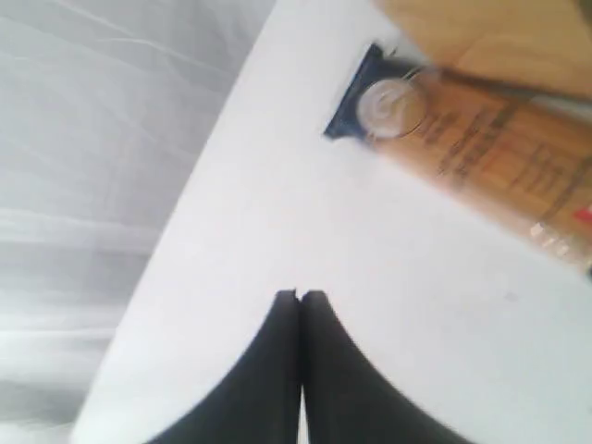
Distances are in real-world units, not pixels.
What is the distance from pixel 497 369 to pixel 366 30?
1.088ft

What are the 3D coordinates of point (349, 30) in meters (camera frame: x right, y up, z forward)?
(0.058, 0.182, 0.488)

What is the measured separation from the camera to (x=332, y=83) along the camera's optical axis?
1.598 ft

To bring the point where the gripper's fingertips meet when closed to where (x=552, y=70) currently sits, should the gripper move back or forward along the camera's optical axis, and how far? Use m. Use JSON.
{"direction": "forward", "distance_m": 0.140}

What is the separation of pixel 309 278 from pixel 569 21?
0.310m

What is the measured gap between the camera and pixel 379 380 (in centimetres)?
7.7

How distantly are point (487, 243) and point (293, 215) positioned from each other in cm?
21.1

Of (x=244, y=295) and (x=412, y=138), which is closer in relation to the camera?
(x=412, y=138)

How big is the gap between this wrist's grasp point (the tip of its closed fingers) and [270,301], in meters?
0.373

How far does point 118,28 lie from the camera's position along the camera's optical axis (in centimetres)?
61.2

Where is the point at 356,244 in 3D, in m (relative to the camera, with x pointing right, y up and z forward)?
(0.056, -0.039, 0.415)

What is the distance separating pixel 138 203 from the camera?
78.1cm

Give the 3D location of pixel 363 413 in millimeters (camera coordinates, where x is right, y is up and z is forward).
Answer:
(10, -30, 66)

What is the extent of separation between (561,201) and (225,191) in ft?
1.346

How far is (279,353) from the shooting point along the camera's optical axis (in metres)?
0.084

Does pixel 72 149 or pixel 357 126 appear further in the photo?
pixel 72 149

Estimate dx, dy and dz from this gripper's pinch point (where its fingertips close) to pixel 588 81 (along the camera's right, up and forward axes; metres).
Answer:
(0.160, 0.098, 0.133)

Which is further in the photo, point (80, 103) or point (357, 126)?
point (80, 103)

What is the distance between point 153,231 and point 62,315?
222mm

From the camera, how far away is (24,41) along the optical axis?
1.867 ft

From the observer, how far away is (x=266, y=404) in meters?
0.068

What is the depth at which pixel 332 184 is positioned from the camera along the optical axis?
45.3 cm

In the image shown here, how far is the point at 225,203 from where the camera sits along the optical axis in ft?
1.937

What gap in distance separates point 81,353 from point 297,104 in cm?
70.2

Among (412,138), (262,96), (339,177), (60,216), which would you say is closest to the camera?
(412,138)

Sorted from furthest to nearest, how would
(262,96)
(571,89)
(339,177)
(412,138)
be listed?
(262,96) > (339,177) > (412,138) > (571,89)

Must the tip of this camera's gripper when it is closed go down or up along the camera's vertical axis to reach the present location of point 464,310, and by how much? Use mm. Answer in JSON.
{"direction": "down", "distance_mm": 46}
